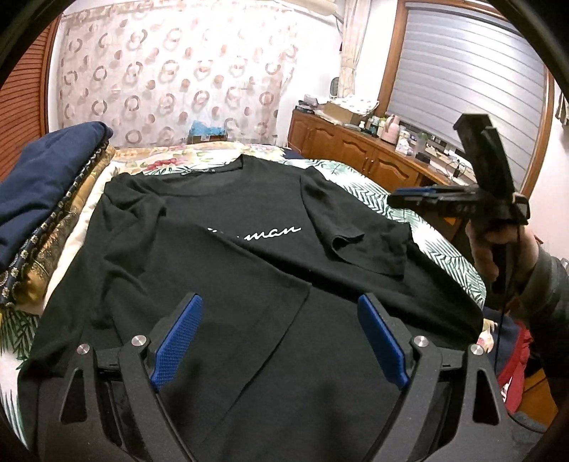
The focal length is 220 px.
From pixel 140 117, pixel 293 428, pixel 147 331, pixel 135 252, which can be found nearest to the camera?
pixel 293 428

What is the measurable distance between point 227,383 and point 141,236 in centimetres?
15.1

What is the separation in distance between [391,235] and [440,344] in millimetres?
162

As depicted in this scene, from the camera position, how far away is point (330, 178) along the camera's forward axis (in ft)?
1.420

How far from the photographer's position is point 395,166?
122.5 cm

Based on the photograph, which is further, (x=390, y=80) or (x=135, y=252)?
(x=390, y=80)

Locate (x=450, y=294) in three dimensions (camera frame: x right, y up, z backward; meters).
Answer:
(0.215, -0.069, -0.210)

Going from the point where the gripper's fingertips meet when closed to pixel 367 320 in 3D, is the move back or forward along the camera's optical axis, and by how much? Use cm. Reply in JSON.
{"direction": "back", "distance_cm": 3.3}

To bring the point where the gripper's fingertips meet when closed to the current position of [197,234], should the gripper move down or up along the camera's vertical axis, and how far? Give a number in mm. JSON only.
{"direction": "up", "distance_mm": 40}

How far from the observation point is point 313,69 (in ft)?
5.772

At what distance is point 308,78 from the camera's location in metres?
1.821

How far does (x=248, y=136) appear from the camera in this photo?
1.978 m

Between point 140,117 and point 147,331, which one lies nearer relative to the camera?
point 147,331

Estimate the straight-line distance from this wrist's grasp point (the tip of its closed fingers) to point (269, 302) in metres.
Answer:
0.052

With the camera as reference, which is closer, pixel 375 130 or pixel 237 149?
pixel 237 149

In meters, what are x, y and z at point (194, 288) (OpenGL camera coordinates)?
(-0.071, -0.041, -0.172)

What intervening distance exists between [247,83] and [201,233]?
2.016 m

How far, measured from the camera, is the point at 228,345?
142mm

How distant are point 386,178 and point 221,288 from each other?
4.685ft

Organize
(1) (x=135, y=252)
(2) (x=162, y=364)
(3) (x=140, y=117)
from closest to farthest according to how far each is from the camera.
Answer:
(2) (x=162, y=364) < (1) (x=135, y=252) < (3) (x=140, y=117)

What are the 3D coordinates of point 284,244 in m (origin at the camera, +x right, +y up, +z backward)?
(0.005, -0.005, -0.240)

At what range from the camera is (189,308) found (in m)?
0.096

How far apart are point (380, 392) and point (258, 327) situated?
0.375 feet

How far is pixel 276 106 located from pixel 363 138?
99.4cm

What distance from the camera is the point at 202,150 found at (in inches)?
47.09

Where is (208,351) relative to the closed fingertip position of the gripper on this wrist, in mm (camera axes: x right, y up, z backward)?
(-49, -43, -4)

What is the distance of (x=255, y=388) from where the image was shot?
12.2 cm
